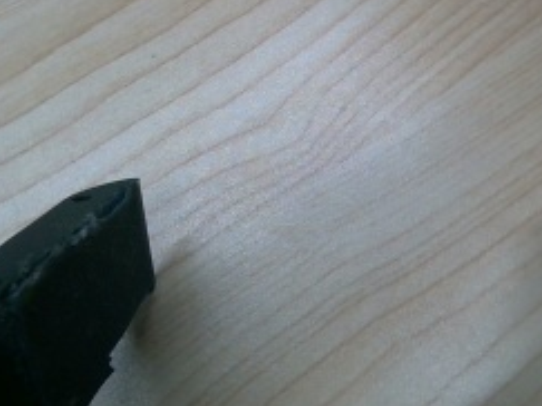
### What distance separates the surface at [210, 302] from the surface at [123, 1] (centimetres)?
8.4 centimeters

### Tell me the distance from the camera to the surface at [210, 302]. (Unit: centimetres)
9.7 centimeters

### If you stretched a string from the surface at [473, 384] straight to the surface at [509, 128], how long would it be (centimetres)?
5.7 centimeters

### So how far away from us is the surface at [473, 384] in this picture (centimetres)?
8.4 centimeters

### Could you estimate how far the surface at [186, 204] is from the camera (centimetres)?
10.6 centimeters

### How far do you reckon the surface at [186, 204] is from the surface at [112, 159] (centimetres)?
2.0 centimeters

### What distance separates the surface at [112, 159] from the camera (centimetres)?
11.2 centimeters

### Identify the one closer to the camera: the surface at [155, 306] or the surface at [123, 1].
the surface at [155, 306]

